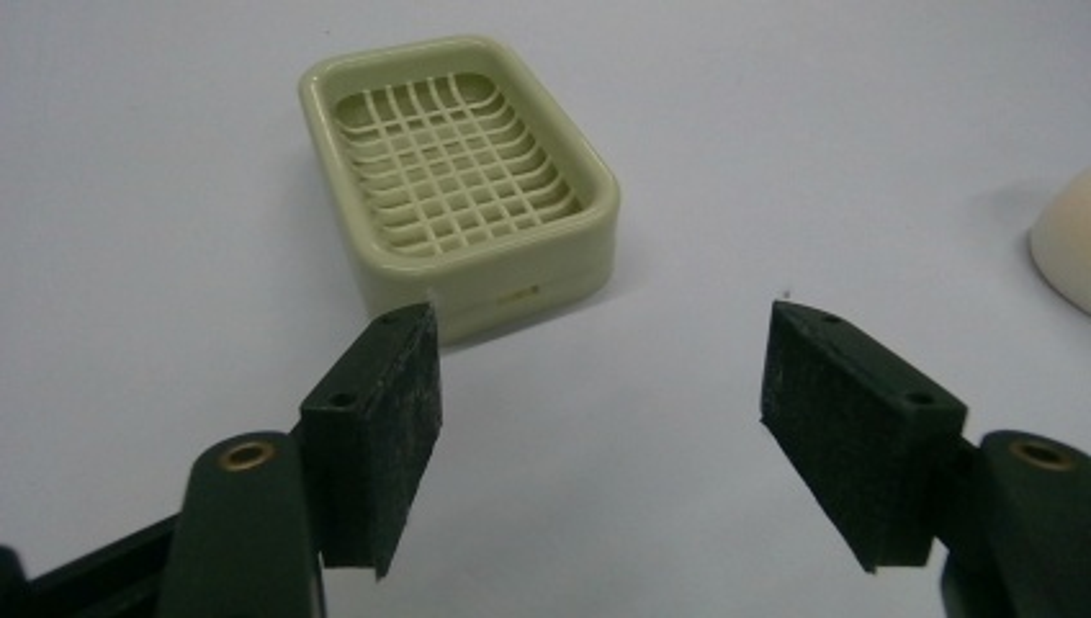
Input: Can you tell whether the dish is broader than 4.2 cm?
Output: Yes
Input: What is the depth value of the soap? In cm, please. Tell me briefly.
Output: About 19.5 cm from the camera.
Input: What's the camera depth reading for the dish? In cm, please. Answer in a sentence.
Output: Its depth is about 20.1 cm.
Input: I'd like to know the distance between the dish near x=461, y=176 and the soap near x=1063, y=243. In cm, please. Tell me briefly.
Output: About 21.4 cm, straight-line.
